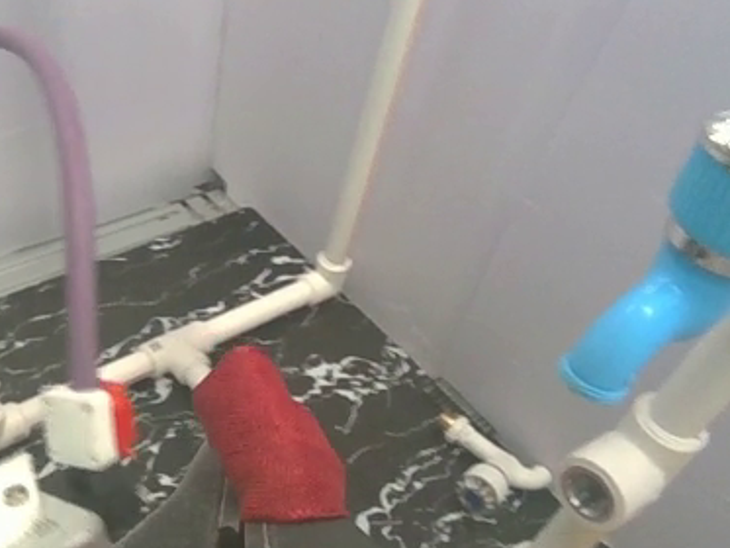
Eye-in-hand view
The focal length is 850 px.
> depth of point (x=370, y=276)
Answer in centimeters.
86.7 cm.
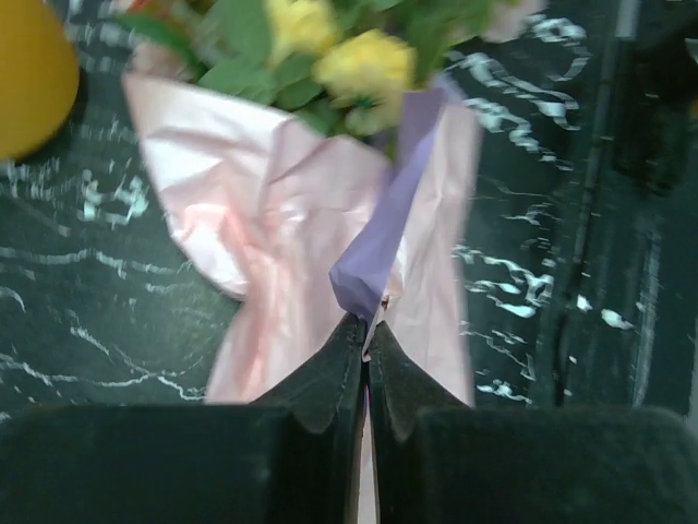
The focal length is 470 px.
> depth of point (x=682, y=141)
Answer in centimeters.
41.5 cm.
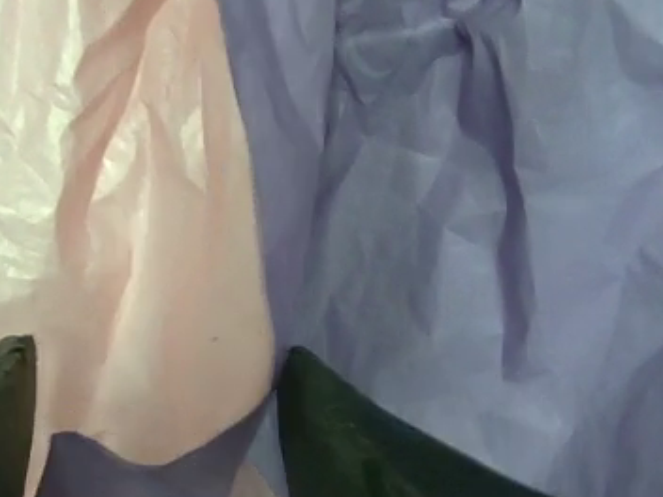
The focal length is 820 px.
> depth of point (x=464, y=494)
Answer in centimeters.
8.3 cm.
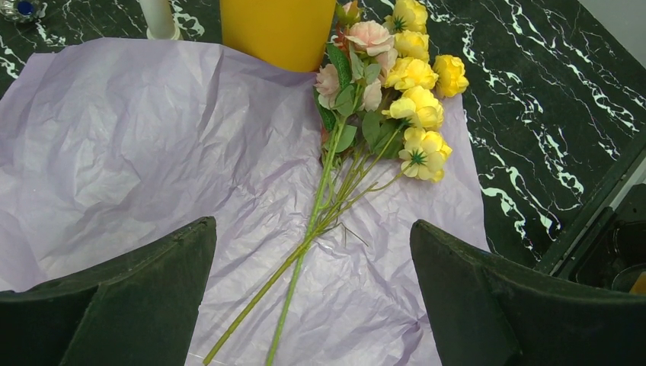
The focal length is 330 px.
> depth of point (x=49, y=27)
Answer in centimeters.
37.5 cm.
